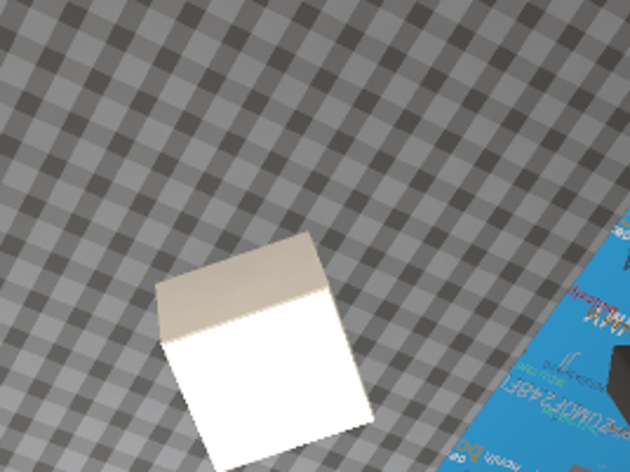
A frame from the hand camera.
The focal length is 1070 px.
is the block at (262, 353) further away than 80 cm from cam no
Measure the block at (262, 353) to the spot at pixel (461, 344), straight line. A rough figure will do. 10 cm or so.
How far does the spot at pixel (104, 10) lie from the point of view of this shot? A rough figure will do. The depth is 36 cm.
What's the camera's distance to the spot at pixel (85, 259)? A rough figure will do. It's 40 cm away.
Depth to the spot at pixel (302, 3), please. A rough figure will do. Around 37 cm.
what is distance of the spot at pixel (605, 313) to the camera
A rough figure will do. Approximately 143 cm.
